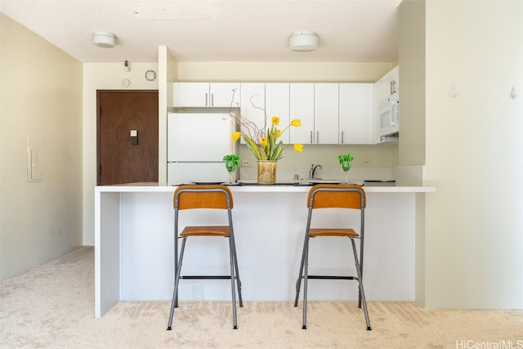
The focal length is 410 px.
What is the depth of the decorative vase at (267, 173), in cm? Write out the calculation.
Endpoints: (267, 160), (267, 184)
Physical size ≈ 18.2 cm
Apparent size = 184 − 160 = 24 px
Distance from the camera = focal length × physical size ÷ apparent size = 410 × 18.2 ÷ 24 = 310.9 cm
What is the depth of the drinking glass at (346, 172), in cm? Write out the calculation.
Endpoints: (346, 161), (344, 183)
Physical size ≈ 16.2 cm
Apparent size = √((346 − 344)² + (183 − 161)²) = 22 px
Distance from the camera = focal length × physical size ÷ apparent size = 410 × 16.2 ÷ 22 = 301.9 cm
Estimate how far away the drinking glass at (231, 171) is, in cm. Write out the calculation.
Endpoints: (229, 161), (234, 182)
Physical size ≈ 16.3 cm
Apparent size = √((234 − 229)² + (182 − 161)²) = 22 px
Distance from the camera = focal length × physical size ÷ apparent size = 410 × 16.3 ÷ 22 = 303.8 cm
